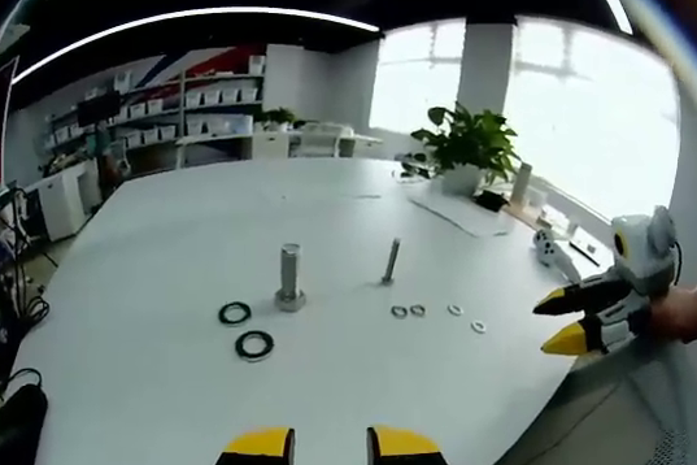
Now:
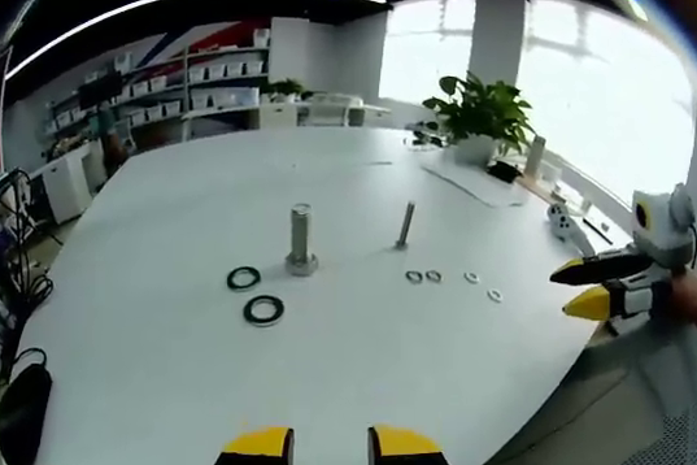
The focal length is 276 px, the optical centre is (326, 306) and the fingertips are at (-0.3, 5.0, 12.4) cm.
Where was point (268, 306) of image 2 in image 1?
[259, 341]
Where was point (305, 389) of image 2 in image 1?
[296, 419]
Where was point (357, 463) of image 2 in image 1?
out of view
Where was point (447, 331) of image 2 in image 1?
[431, 363]
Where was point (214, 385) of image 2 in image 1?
[207, 415]
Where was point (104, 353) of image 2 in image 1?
[98, 378]
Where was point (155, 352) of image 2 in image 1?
[148, 381]
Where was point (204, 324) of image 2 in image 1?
[196, 356]
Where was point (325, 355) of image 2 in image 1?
[313, 388]
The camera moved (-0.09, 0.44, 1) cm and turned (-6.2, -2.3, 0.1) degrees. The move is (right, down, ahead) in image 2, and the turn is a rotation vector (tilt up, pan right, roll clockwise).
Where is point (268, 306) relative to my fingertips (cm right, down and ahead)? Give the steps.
Match in image 1: (259, 341)
Lens distortion: small
With the camera's turn undone = (259, 341) rotated by (6.2, 2.3, -0.1) degrees = (271, 311)
Shift in y = 311 − 306 = 5 px, too small to triangulate
Depth ≈ 24.2 cm
Right of the camera = (x − centre x) × depth ÷ focal length = (268 − 326) × 24.2 ÷ 276 = -5.1 cm
Down from the camera = (y − centre y) × depth ÷ focal length = (306 − 306) × 24.2 ÷ 276 = 0.0 cm
From the fingertips = (right, down, depth) − fingertips = (-5.1, 0.0, 24.2) − (-0.3, 5.0, 12.4) = (-4.8, -5.0, 11.8) cm
Between the fingers? no
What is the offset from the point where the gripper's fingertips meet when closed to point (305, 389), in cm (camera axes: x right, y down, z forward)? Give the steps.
Match in image 1: (296, 419)
Lens distortion: small
With the camera's turn undone = (296, 419) rotated by (6.2, 2.3, -0.1) degrees = (308, 385)
Shift in y = 385 − 389 = -4 px, too small to triangulate
Depth ≈ 18.9 cm
Right of the camera = (x − centre x) × depth ÷ focal length = (305 − 326) × 18.9 ÷ 276 = -1.4 cm
Down from the camera = (y − centre y) × depth ÷ focal length = (389 − 306) × 18.9 ÷ 276 = 5.7 cm
From the fingertips = (right, down, depth) − fingertips = (-1.4, 5.7, 18.9) − (-0.3, 5.0, 12.4) = (-1.1, 0.7, 6.5) cm
Between the fingers? no
